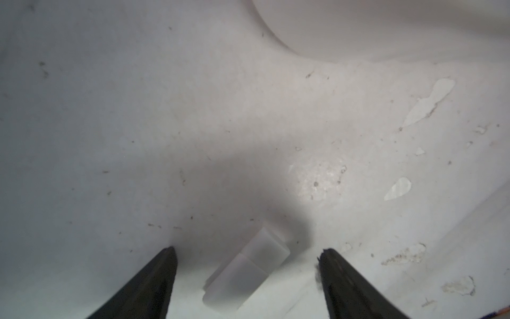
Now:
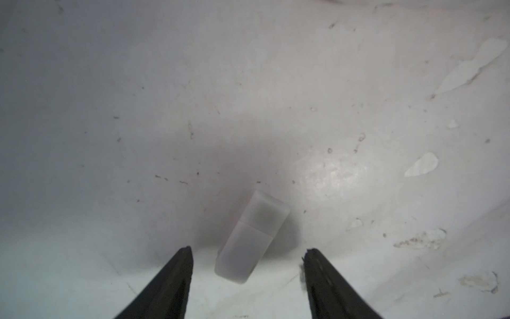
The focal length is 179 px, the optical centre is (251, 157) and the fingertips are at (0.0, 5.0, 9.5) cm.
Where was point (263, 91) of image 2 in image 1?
[251, 135]
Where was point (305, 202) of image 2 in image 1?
[297, 234]
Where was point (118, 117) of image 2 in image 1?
[107, 171]
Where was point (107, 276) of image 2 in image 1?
out of view
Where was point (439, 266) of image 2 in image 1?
[423, 277]
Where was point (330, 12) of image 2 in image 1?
[306, 65]
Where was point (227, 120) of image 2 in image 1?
[218, 164]
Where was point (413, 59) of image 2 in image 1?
[380, 100]
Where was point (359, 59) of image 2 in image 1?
[335, 102]
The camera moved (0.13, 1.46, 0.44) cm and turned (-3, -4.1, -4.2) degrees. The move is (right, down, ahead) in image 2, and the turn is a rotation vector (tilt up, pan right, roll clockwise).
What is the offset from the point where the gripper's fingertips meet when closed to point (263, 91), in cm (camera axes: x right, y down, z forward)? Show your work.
Same point in image 1: (251, 135)
Lens distortion: small
With the camera's turn undone = (251, 135) rotated by (3, 4.1, 4.2) degrees = (266, 126)
Parallax in y = 126 - 91 = 35 px
Pixels from centre = 126 - 157 = -31 px
Depth = (focal length · move down - pixels from centre · move ahead) / parallax = (179 · 1.46 - (-31) · 0.44) / 35 = (261.34 - (-13.64)) / 35 = 274.98 / 35 = 7.9 cm
Right of the camera ≈ 0.5 cm
Down from the camera ≈ -2.7 cm
Offset = (right, down, depth) - fingertips = (0.5, -2.7, 7.9) - (0.0, 5.0, 9.5) = (0.5, -7.7, -1.6) cm
Would the fingertips close on that exact spot? no
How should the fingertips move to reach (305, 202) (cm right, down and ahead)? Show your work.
Same point in image 1: (297, 234)
Lens distortion: small, but non-square pixels can throw off triangulation
Estimated depth ≈ 9.8 cm
Right of the camera ≈ 2.9 cm
Down from the camera ≈ 2.3 cm
Offset = (right, down, depth) - fingertips = (2.9, 2.3, 9.8) - (0.0, 5.0, 9.5) = (2.9, -2.7, 0.3) cm
Would the fingertips close on that exact spot? no
